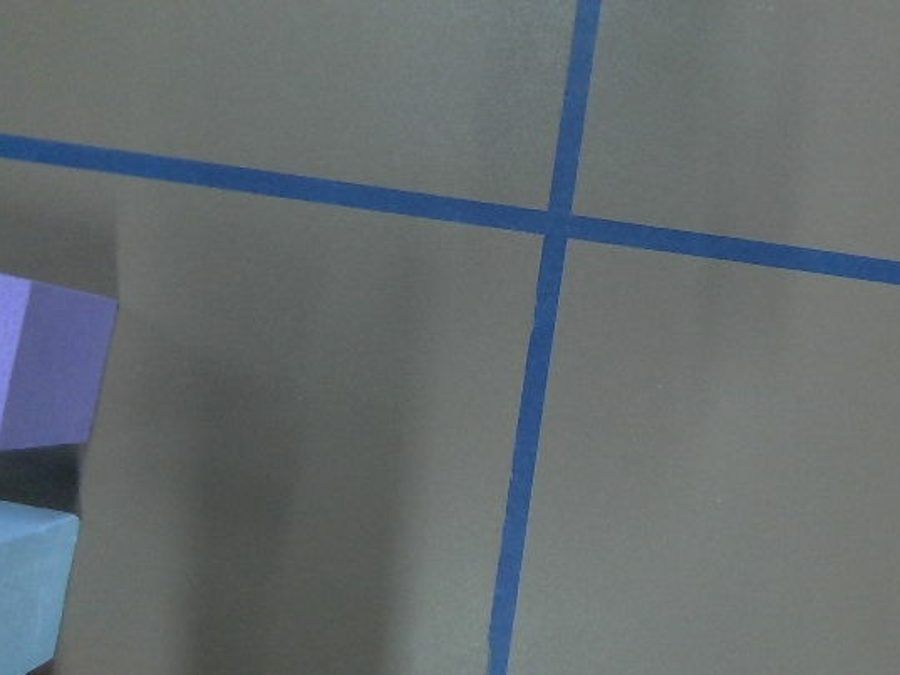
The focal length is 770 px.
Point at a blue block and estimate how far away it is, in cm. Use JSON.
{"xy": [32, 587], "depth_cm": 29.9}
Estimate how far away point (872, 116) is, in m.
0.335
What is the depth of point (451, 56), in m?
0.327
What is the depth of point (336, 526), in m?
0.328
